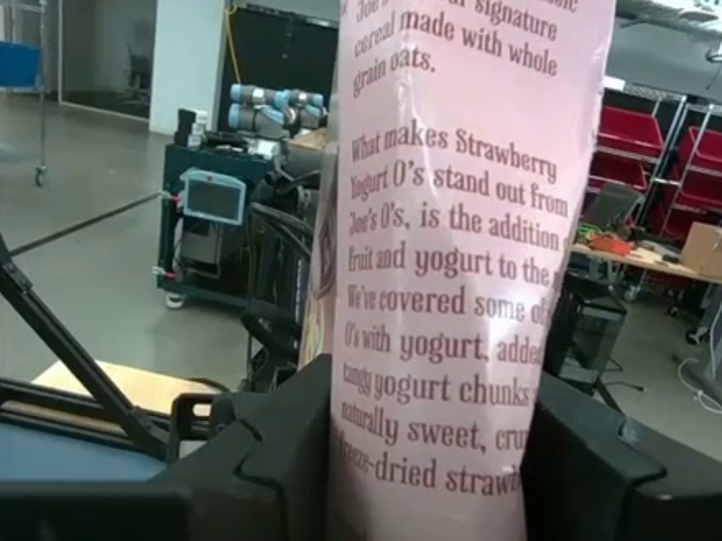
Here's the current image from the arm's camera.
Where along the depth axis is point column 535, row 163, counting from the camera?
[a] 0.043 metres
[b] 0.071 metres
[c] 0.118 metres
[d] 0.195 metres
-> b
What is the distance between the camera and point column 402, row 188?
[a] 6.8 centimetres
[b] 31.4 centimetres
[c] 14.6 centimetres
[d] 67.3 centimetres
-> a
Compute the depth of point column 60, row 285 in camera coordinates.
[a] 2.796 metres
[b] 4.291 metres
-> a
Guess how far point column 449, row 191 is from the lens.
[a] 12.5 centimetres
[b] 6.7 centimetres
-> b
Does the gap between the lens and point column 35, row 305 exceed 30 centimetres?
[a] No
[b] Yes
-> b
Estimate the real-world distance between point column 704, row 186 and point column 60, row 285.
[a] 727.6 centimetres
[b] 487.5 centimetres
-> b
